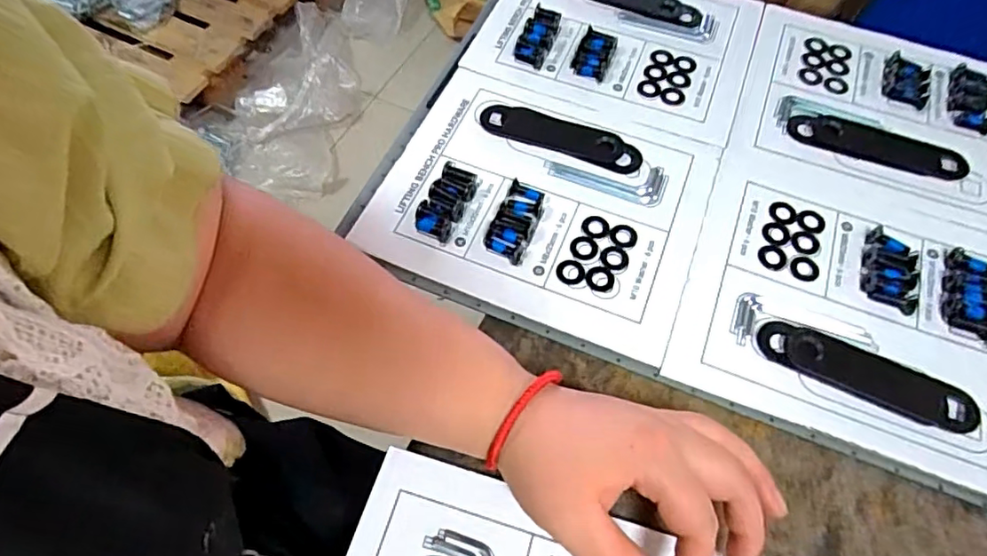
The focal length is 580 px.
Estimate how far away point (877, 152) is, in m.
0.439
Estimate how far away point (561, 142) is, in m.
0.444
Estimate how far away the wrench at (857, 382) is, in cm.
35.6
